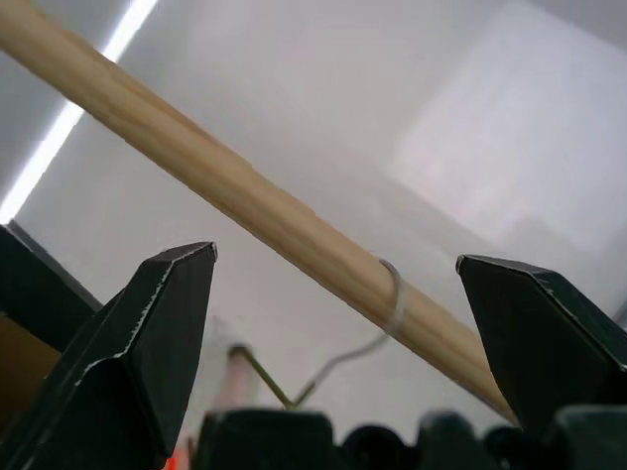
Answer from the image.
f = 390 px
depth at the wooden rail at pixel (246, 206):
0.12 metres
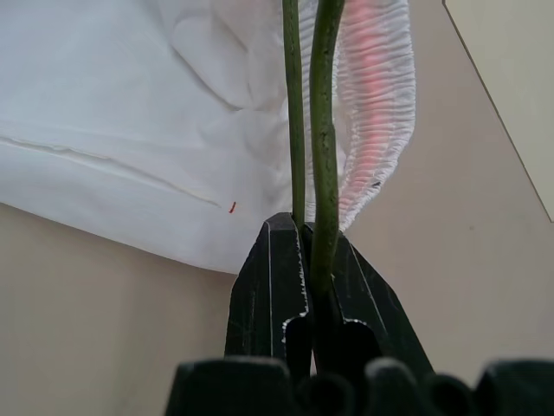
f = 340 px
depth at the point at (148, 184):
0.16 metres
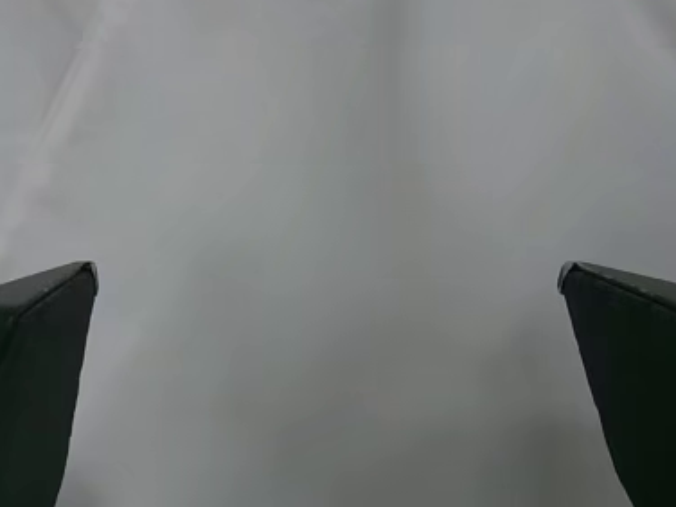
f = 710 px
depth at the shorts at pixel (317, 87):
0.17 metres
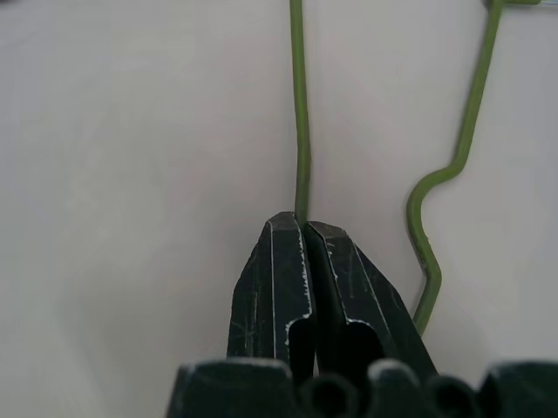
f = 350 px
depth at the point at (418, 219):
0.11 metres
